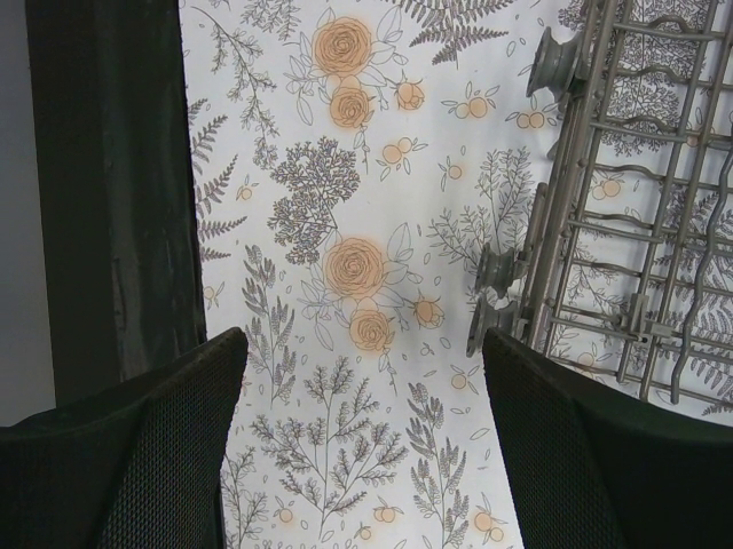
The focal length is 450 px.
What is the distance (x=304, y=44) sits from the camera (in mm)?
300

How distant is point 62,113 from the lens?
330mm

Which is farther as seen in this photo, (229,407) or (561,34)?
(561,34)

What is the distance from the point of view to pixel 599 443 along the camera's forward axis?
0.07 meters

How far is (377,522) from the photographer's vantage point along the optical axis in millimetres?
291

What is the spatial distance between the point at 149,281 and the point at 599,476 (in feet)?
1.03

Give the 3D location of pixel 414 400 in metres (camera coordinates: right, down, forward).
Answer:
(0.030, 0.078, 0.288)

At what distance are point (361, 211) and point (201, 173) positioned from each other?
11.7 cm

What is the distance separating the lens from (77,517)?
2.56 inches

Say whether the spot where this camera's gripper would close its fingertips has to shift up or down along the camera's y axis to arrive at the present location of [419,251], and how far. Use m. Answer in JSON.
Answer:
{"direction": "up", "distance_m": 0.037}

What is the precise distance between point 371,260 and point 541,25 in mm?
179

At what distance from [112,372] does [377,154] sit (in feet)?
0.80

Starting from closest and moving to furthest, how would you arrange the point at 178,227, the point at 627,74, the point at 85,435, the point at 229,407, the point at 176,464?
1. the point at 85,435
2. the point at 176,464
3. the point at 229,407
4. the point at 627,74
5. the point at 178,227

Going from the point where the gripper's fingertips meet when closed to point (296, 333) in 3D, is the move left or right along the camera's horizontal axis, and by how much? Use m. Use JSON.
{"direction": "left", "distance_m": 0.046}

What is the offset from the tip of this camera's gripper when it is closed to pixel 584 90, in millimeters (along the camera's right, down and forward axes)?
(91, -97, 35)

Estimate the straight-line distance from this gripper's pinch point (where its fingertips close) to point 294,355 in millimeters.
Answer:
162

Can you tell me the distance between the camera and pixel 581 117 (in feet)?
0.60

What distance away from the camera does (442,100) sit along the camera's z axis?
0.28 meters

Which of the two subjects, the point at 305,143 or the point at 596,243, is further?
the point at 305,143

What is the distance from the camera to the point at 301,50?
11.83 inches

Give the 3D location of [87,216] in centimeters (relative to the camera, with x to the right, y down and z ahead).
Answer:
(-20.4, -4.6, 32.6)

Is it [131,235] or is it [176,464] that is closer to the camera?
[176,464]

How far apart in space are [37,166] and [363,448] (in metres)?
0.32

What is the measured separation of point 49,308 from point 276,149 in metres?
0.21

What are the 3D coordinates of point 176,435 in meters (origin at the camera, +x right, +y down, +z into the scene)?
(-0.041, 0.033, 0.095)

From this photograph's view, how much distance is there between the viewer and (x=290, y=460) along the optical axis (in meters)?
0.30

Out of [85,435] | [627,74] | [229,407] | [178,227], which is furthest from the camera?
[178,227]
